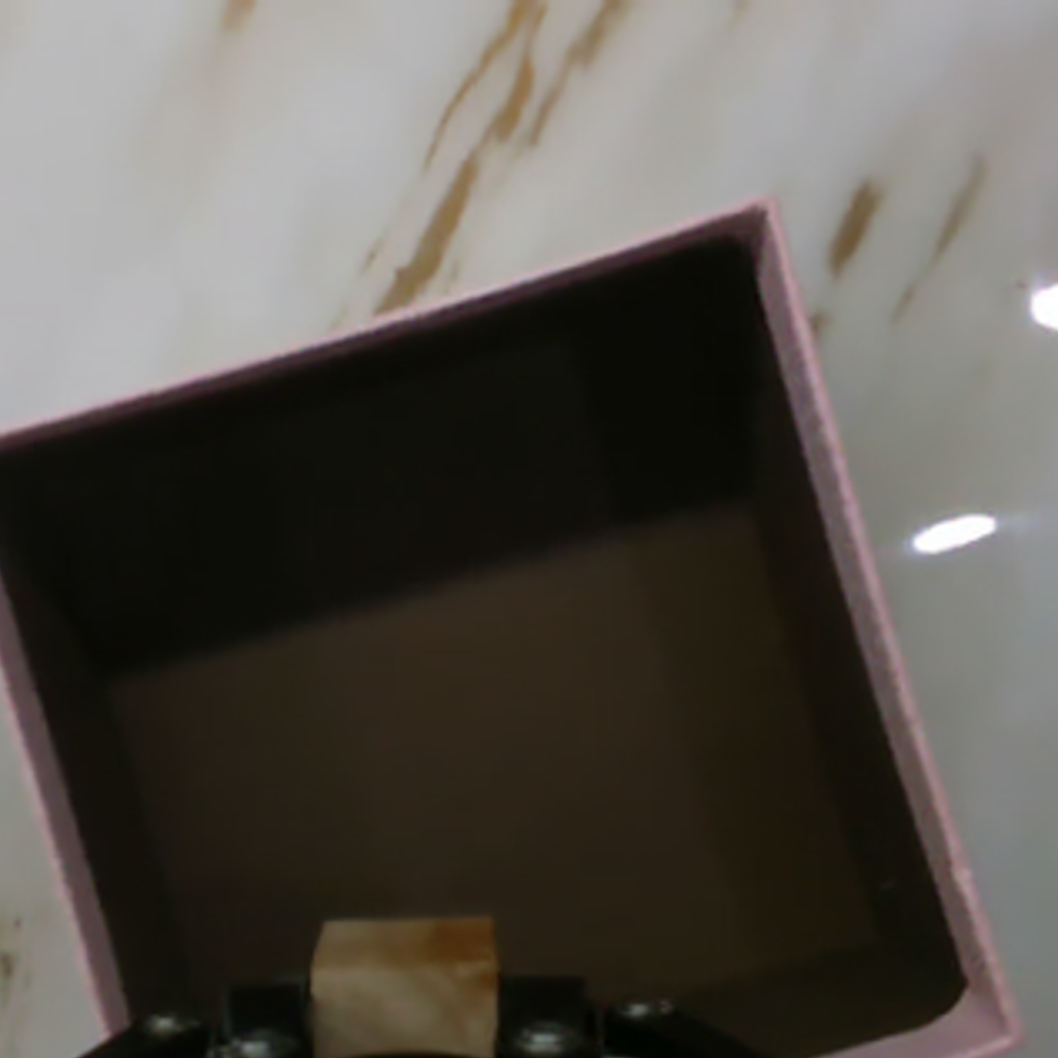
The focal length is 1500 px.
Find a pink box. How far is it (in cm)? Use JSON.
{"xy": [432, 589], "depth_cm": 31.5}
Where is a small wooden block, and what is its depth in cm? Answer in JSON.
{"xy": [402, 972], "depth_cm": 14.6}
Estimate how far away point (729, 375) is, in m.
0.304
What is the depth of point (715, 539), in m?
0.315
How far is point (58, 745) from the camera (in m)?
0.270
